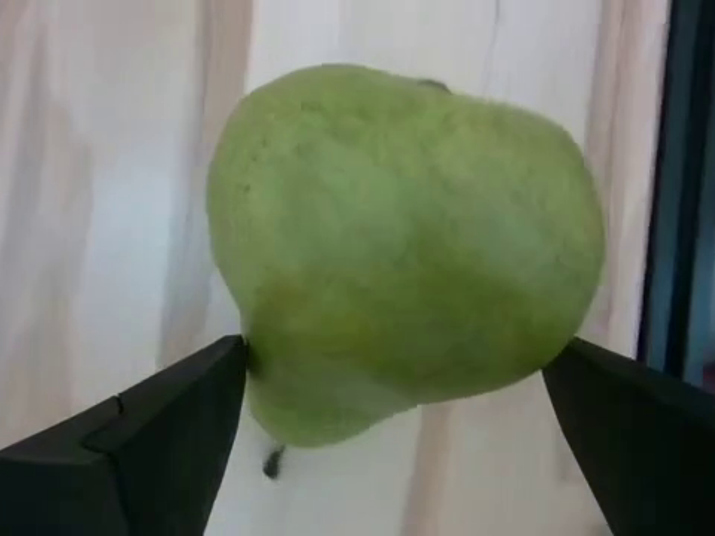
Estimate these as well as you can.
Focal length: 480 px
Edge to edge, the green pear spans 6.9 cm.
